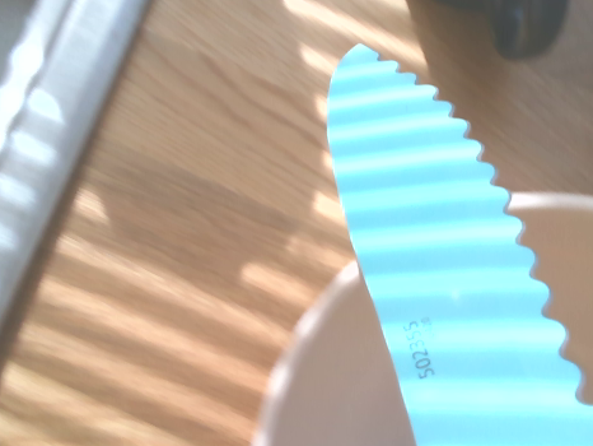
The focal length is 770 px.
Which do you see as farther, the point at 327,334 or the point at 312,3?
the point at 312,3

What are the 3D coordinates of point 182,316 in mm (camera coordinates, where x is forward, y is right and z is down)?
(310, -46, 37)

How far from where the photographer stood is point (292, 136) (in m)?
0.320

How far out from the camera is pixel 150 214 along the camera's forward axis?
0.314 m

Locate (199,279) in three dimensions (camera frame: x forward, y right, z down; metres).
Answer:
(0.312, -0.039, 0.023)

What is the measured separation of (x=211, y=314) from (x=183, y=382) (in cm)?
2.9

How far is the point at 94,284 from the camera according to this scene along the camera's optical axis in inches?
12.23

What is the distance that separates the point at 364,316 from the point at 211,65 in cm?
14.0

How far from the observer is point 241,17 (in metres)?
0.331

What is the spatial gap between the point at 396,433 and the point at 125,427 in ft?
0.346

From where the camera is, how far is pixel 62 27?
13.11 inches

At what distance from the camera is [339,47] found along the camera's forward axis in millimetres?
328

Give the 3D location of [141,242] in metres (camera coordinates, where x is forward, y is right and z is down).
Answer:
(0.313, -0.062, 0.008)

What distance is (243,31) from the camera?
0.330 metres

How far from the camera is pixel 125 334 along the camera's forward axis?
1.011 ft

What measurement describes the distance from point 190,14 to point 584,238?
0.618 ft

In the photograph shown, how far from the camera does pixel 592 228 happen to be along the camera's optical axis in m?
0.235

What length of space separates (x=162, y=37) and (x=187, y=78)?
0.071 ft

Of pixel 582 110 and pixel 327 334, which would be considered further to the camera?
pixel 582 110

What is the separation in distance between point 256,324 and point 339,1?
14.2cm
